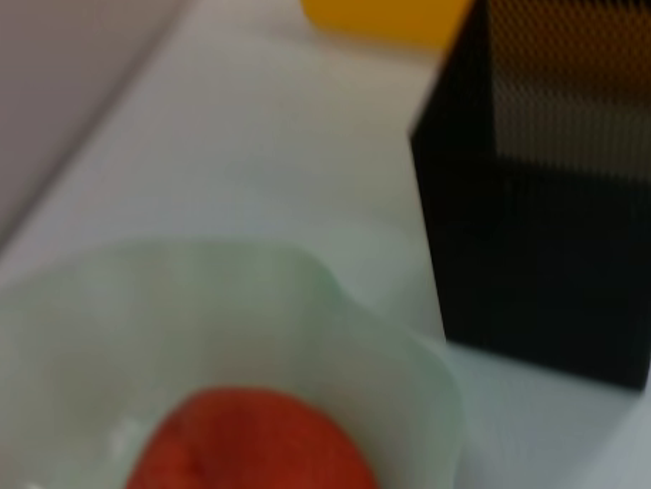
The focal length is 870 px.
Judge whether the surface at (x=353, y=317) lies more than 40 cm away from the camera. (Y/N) N
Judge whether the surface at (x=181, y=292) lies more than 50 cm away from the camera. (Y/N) N
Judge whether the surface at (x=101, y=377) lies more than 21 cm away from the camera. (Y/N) Y
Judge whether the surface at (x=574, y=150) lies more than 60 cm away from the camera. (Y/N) N
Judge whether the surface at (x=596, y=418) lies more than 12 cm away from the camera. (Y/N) Y
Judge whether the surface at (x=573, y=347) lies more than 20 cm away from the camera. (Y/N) Y
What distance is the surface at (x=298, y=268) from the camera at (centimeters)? 29.1 cm
